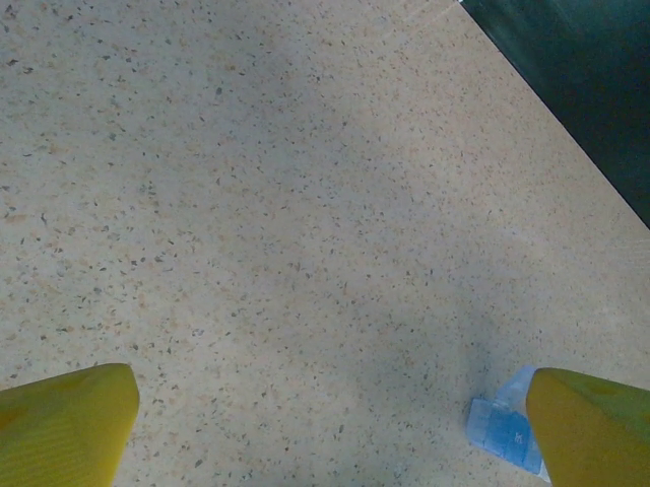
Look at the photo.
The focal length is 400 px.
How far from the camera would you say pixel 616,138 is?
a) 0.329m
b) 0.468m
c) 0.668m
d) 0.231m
b
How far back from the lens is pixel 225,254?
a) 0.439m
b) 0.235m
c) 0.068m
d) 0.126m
b
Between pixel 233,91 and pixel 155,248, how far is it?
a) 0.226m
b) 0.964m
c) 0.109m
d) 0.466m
c
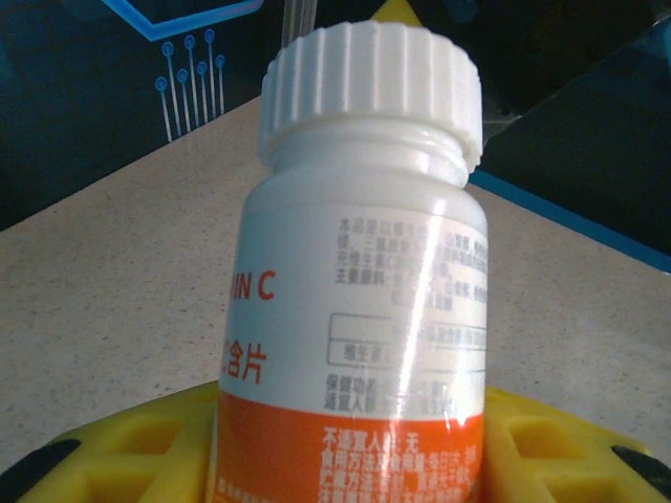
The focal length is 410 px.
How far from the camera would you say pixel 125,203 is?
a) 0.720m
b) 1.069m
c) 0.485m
c
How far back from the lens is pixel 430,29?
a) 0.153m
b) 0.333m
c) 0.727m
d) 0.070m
a
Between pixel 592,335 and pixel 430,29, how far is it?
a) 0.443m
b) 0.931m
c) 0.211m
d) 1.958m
a
